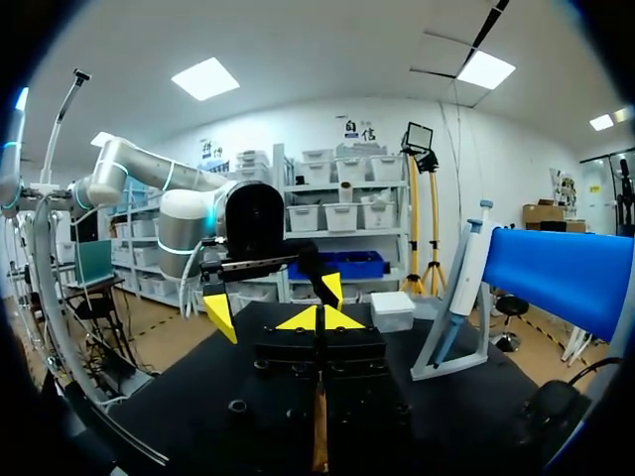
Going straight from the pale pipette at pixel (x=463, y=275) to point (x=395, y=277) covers 1.70 m.
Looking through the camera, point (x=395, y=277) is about 1.79 m away.
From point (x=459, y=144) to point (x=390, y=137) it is 0.98 m.
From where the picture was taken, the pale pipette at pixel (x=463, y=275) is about 0.21 m away.
